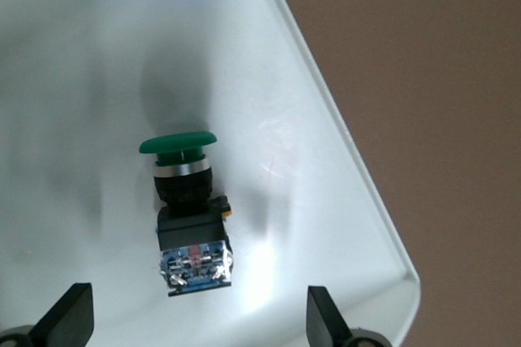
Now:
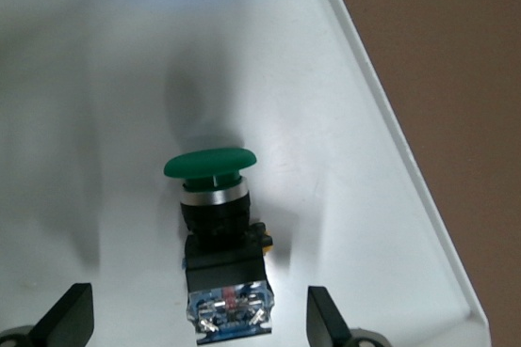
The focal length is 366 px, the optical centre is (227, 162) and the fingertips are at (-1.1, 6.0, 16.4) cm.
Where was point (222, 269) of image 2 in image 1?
[188, 231]
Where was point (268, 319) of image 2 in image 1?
[228, 274]
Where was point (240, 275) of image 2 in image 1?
[204, 236]
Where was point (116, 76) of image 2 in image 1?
[101, 72]
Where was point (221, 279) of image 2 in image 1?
[188, 239]
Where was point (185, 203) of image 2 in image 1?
[157, 176]
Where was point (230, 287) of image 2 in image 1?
[195, 246]
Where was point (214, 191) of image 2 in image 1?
[181, 164]
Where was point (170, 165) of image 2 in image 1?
[144, 145]
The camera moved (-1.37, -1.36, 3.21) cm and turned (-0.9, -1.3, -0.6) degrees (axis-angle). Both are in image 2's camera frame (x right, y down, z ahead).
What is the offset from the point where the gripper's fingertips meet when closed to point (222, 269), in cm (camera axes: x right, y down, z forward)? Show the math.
Match in image 1: (188, 231)
Lens distortion: small
With the camera's turn undone = (188, 231) rotated by (0.9, 1.3, 0.6) degrees = (196, 225)
Disparity in y = 225 - 269 = -44 px
Pixels from centre = 225 - 162 = 63 px
Depth = (focal length * move down - pixels from centre * move ahead) / disparity = (366 * (-1.36) - 63 * 3.21) / (-44) = (-497.76 - 202.23) / (-44) = -699.99 / (-44) = 15.9 cm
Right of the camera = (x - centre x) * depth / focal length = (222 - 227) * 15.9 / 366 = -0.2 cm
Down from the camera = (y - centre y) * depth / focal length = (269 - 162) * 15.9 / 366 = 4.6 cm
Offset = (right, down, depth) - fingertips = (-0.2, 4.6, 15.9) - (-1.1, 6.0, 16.4) = (0.9, -1.4, -0.5) cm
Would closing now pinch that exact spot? maybe
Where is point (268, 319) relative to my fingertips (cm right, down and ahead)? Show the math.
Match in image 1: (228, 274)
Lens distortion: small
With the camera's turn undone = (228, 274) rotated by (0.9, 1.3, 0.6) degrees = (235, 268)
Disparity in y = 268 - 319 = -51 px
Pixels from centre = 268 - 162 = 106 px
Depth = (focal length * move down - pixels from centre * move ahead) / disparity = (366 * (-1.36) - 106 * 3.21) / (-51) = (-497.76 - 340.26) / (-51) = -838.02 / (-51) = 16.4 cm
Right of the camera = (x - centre x) * depth / focal length = (268 - 227) * 16.4 / 366 = 1.8 cm
Down from the camera = (y - centre y) * depth / focal length = (319 - 162) * 16.4 / 366 = 7.0 cm
Offset = (right, down, depth) - fingertips = (1.8, 7.0, 16.4) - (-1.1, 6.0, 16.4) = (2.9, 1.0, 0.0) cm
Would closing now pinch that exact spot? maybe
